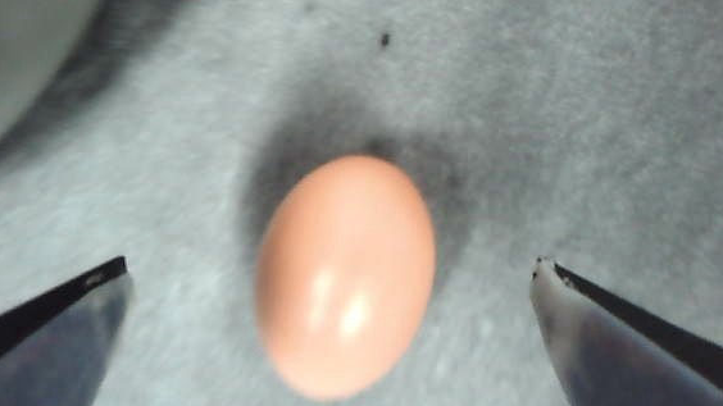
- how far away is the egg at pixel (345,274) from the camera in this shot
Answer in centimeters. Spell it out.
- Thirteen centimetres
